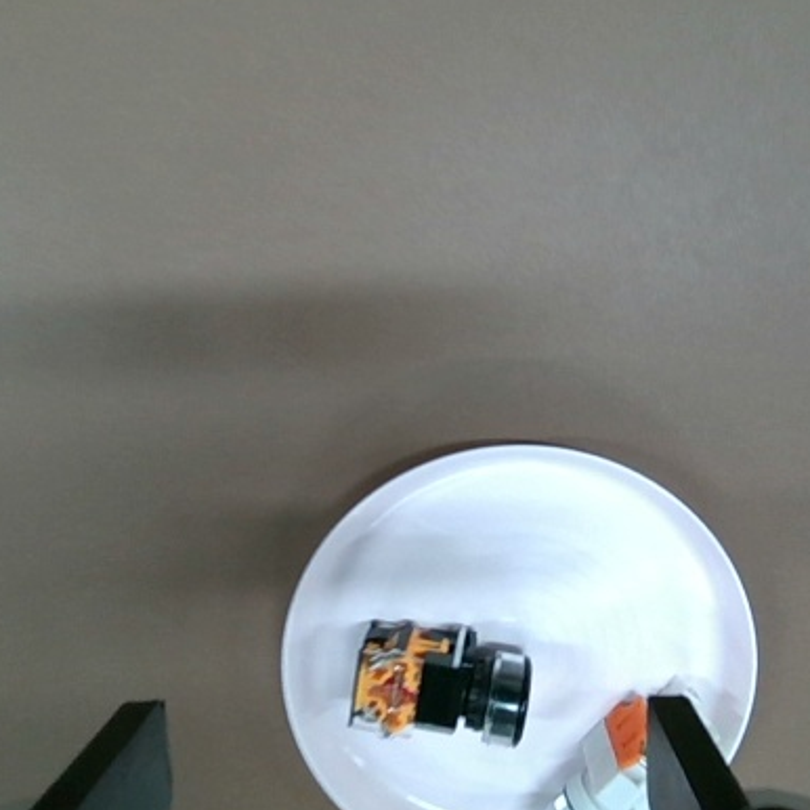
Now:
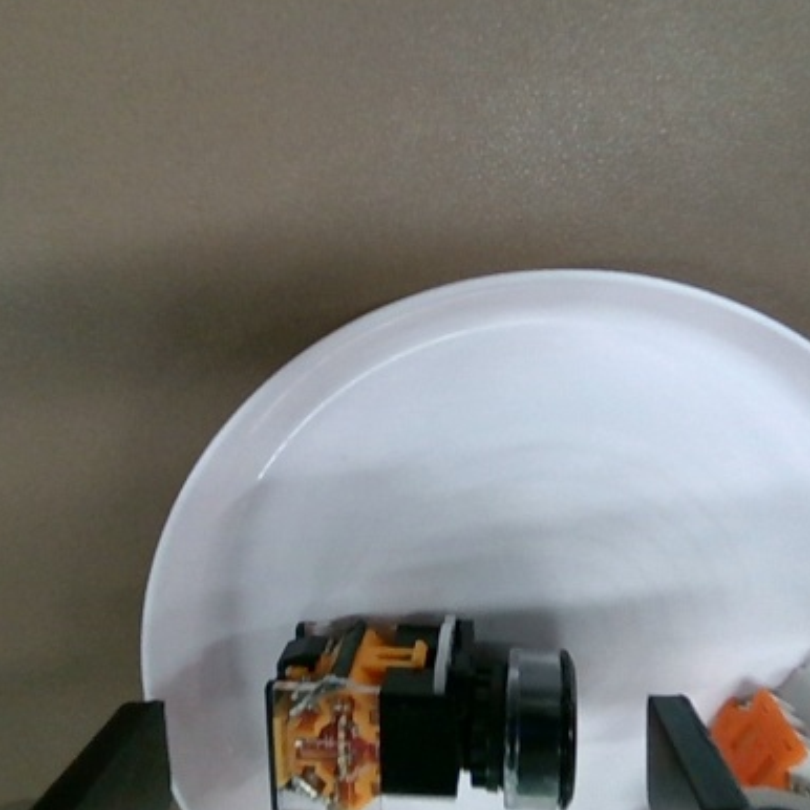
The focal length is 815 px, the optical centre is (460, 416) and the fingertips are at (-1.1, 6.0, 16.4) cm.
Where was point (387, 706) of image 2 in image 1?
[426, 670]
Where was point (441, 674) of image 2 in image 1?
[458, 657]
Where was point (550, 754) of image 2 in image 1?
[512, 712]
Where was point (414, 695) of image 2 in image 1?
[442, 666]
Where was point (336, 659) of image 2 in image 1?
[397, 641]
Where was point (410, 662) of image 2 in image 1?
[439, 649]
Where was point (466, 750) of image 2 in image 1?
[466, 703]
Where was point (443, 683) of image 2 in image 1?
[459, 662]
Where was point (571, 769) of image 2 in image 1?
[522, 724]
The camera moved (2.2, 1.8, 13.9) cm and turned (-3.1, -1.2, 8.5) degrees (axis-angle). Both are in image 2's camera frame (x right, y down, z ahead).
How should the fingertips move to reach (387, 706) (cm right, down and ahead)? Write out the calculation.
In image 1: (426, 670)
Lens distortion: small
Without the rotation = (426, 670) rotated by (3.1, 1.2, -8.5) degrees = (478, 623)
Shift in x = 478 - 387 = 91 px
Pixels from centre = 478 - 460 = 18 px
Depth = (focal length * move right - pixels from centre * move ahead) / shift = (815 * 2.2 - 18 * 13.9) / 91 = (1793 - 250.2) / 91 = 1542.8 / 91 = 17.0 cm
Right of the camera = (x - centre x) * depth / focal length = (387 - 460) * 17.0 / 815 = -1.5 cm
Down from the camera = (y - centre y) * depth / focal length = (706 - 416) * 17.0 / 815 = 6.0 cm
From the fingertips = (right, down, depth) - fingertips = (-1.5, 6.0, 17.0) - (-1.1, 6.0, 16.4) = (-0.4, 0.0, 0.6) cm
Between the fingers? maybe
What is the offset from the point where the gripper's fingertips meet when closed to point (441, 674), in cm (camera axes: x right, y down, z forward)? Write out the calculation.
In image 1: (458, 657)
Lens distortion: small
Without the rotation = (458, 657) rotated by (3.1, 1.2, -8.5) degrees = (507, 606)
Shift in y = 606 - 674 = -68 px
Pixels from centre = 606 - 416 = 190 px
Depth = (focal length * move down - pixels from centre * move ahead) / shift = (815 * 1.8 - 190 * 13.9) / (-68) = (1467 - 2641) / (-68) = -1174 / (-68) = 17.3 cm
Right of the camera = (x - centre x) * depth / focal length = (441 - 460) * 17.3 / 815 = -0.4 cm
Down from the camera = (y - centre y) * depth / focal length = (674 - 416) * 17.3 / 815 = 5.5 cm
From the fingertips = (right, down, depth) - fingertips = (-0.4, 5.5, 17.3) - (-1.1, 6.0, 16.4) = (0.7, -0.5, 0.9) cm
Between the fingers? maybe
